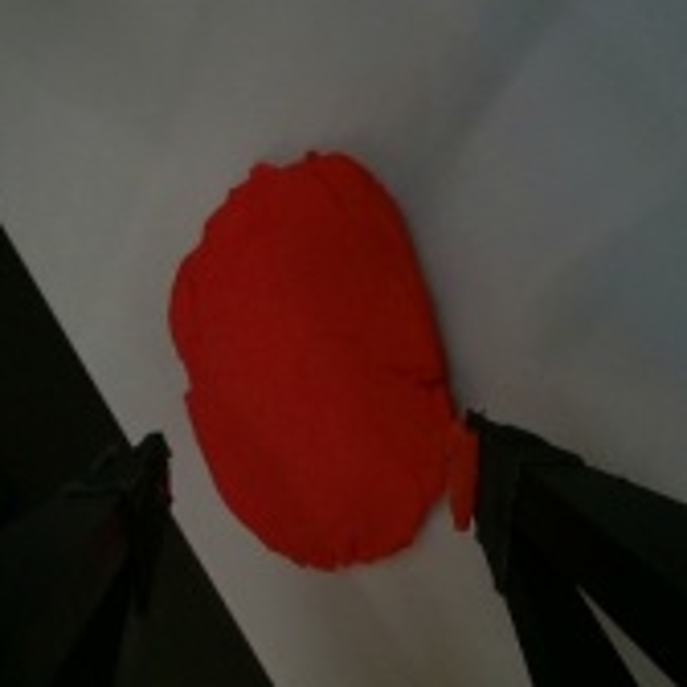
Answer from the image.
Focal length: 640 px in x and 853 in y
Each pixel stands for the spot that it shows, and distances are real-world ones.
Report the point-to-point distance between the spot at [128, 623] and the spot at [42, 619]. About 37 millimetres.
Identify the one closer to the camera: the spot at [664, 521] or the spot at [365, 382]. The spot at [664, 521] is closest.
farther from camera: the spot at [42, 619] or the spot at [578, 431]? the spot at [578, 431]
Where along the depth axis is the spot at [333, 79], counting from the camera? Looks like 187 millimetres.
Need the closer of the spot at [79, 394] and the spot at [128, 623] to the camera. The spot at [128, 623] is nearer the lens.
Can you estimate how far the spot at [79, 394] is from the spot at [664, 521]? Close to 230 millimetres.
